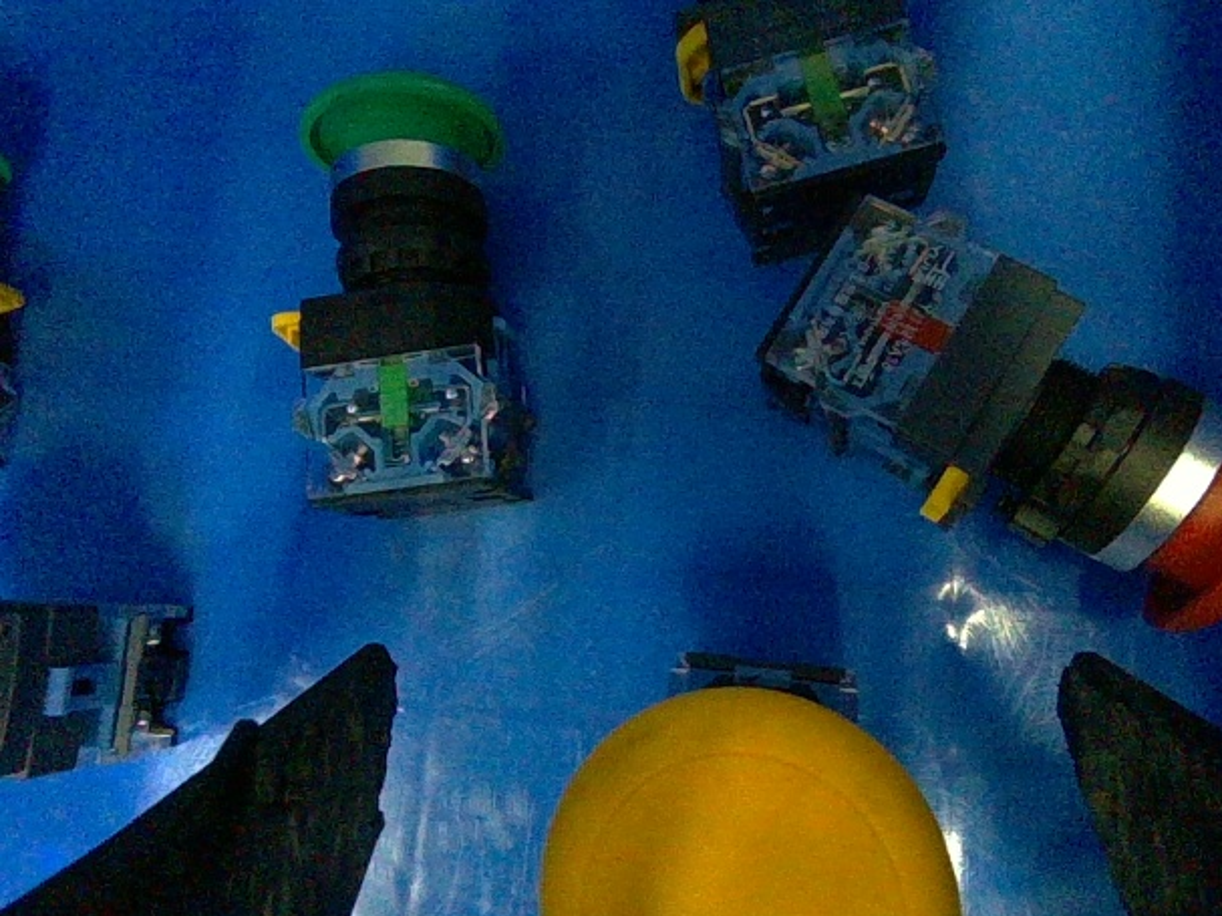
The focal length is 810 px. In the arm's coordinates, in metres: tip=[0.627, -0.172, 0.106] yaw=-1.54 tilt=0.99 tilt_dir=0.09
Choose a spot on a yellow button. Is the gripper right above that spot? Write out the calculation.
Yellow button: at (749, 844)
Where the gripper would land: (710, 704)
Offset right in the picture ≈ 0.002 m
Offset up in the picture ≈ -0.023 m
Picture right, in the arm's axes = (cos(yaw), sin(yaw)) = (cos(-1.54), sin(-1.54)) = (0.031, -1.000)
Picture up, in the arm's axes = (-sin(yaw), cos(yaw)) = (1.000, 0.031)
Move = offset right * picture right + offset up * picture up = 0.002 * (0.031, -1.000) + (-0.023) * (1.000, 0.031) = (-0.023, -0.003) m
Target = tip + move = (0.627, -0.172) + (-0.023, -0.003) = (0.604, -0.175) m
Distance to move = sqrt((-0.023)^2 + (-0.003)^2) = 0.023 m
Lined up (within 0.02 m)? 0.023 >= 0.02, so no
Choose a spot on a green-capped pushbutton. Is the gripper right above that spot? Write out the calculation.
Green-capped pushbutton: at (403, 131)
Where the gripper would land: (710, 704)
Offset right in the picture ≈ -0.055 m
Offset up in the picture ≈ 0.097 m
Picture right, in the arm's axes = (cos(yaw), sin(yaw)) = (cos(-1.54), sin(-1.54)) = (0.031, -1.000)
Picture up, in the arm's axes = (-sin(yaw), cos(yaw)) = (1.000, 0.031)
Move = offset right * picture right + offset up * picture up = -0.055 * (0.031, -1.000) + 0.097 * (1.000, 0.031) = (0.095, 0.058) m
Target = tip + move = (0.627, -0.172) + (0.095, 0.058) = (0.722, -0.114) m
Distance to move = sqrt(0.095^2 + 0.058^2) = 0.111 m
Lined up (within 0.02 m)? 0.111 >= 0.02, so no
